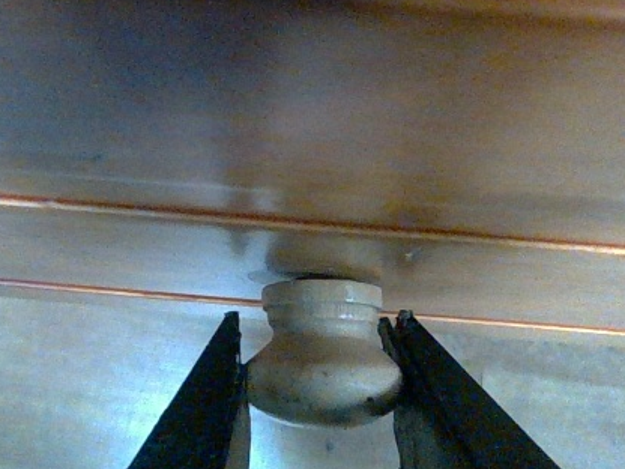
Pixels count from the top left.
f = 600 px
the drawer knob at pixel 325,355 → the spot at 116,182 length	1.5 in
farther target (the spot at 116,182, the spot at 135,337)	the spot at 135,337
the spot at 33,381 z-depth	15.3 in
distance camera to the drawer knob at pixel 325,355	3.3 in
